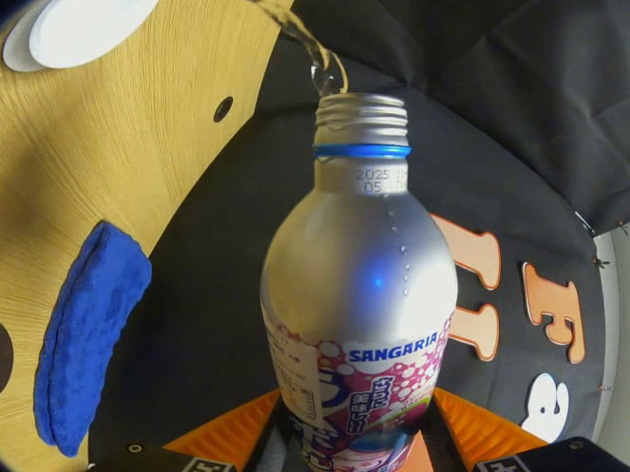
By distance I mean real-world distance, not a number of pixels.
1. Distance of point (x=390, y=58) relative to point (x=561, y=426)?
My estimate is 46.3 inches.
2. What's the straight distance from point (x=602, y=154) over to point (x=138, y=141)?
roughly 48.0 inches
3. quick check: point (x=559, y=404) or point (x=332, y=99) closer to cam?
Point (x=332, y=99) is closer to the camera.
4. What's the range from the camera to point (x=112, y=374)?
I'd say 13.9 inches.
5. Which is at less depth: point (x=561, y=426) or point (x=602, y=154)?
It's point (x=561, y=426).
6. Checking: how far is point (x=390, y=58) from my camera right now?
The depth is 23.9 inches.
